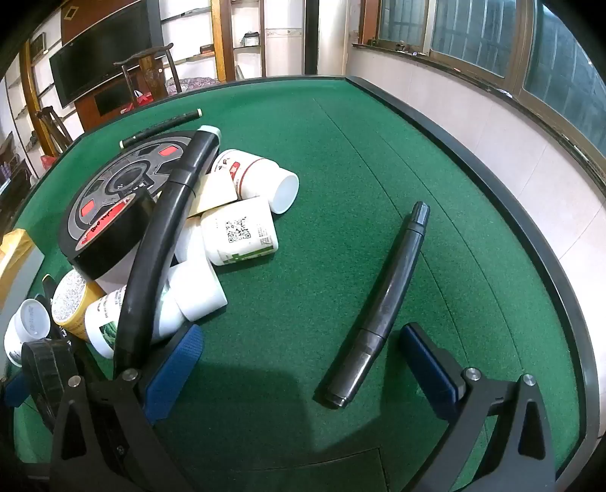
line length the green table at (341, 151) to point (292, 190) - 109 mm.
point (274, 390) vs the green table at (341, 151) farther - The green table at (341, 151).
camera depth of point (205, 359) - 107 mm.
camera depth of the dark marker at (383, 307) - 110 mm.
